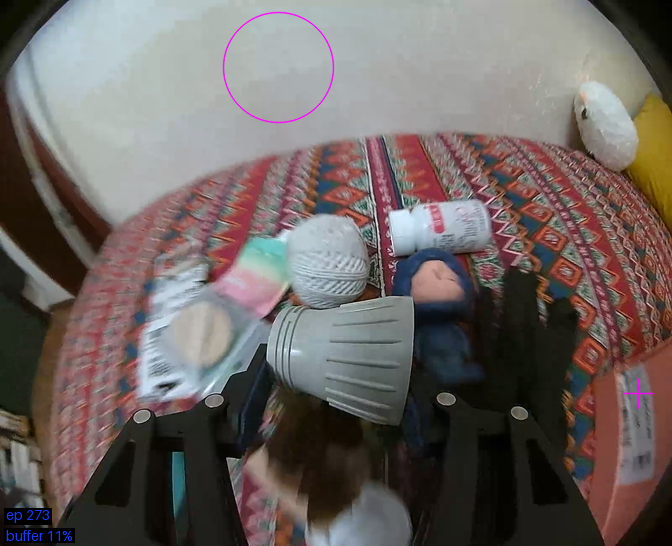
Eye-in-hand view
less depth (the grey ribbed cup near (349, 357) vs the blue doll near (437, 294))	grey ribbed cup
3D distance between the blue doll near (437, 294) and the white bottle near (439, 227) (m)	0.054
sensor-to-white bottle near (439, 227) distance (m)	0.162
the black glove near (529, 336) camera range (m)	0.119
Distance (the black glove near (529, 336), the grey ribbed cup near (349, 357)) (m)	0.123
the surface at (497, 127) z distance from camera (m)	0.308
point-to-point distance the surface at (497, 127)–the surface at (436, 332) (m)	0.418
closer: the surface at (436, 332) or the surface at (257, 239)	surface at (436, 332)
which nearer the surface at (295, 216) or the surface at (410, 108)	surface at (295, 216)
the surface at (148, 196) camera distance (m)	0.461
